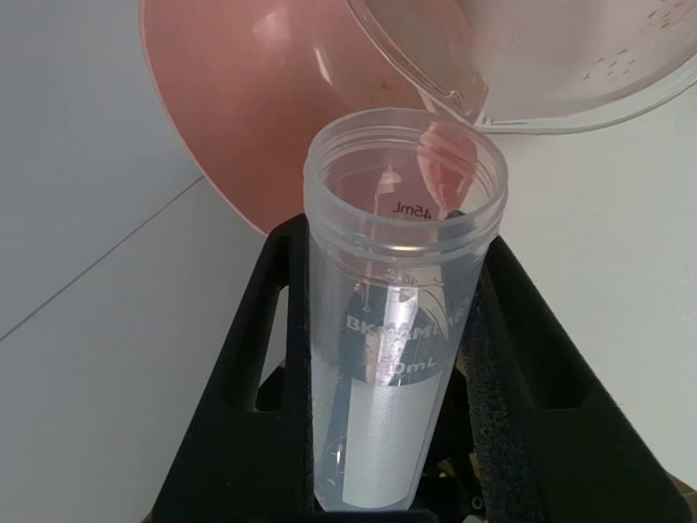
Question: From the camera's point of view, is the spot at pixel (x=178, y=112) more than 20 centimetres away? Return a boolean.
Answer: True

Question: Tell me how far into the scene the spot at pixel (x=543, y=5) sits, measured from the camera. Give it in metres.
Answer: Roughly 0.209 metres from the viewpoint.

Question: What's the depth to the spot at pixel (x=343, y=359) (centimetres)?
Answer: It's roughly 11.4 centimetres from the lens.

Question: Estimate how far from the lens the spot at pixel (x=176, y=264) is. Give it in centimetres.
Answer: I'd estimate 48.3 centimetres.

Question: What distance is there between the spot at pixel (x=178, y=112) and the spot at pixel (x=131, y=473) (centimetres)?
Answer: Estimated: 50.8 centimetres.

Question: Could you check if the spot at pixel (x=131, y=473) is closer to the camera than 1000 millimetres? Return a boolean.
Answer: True

